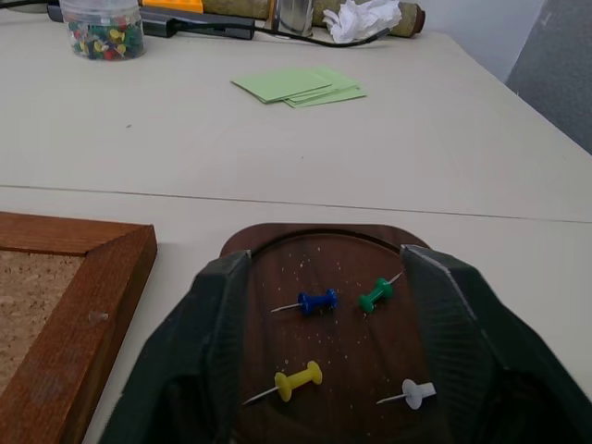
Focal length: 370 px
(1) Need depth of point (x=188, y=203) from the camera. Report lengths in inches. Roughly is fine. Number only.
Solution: 8
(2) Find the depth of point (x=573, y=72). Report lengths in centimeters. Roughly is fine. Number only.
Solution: 54
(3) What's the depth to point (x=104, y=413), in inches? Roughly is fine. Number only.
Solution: 4
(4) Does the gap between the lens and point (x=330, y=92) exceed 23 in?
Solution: No.
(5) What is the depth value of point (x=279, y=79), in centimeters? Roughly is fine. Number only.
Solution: 36
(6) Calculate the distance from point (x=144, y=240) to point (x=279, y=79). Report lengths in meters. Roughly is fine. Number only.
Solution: 0.26
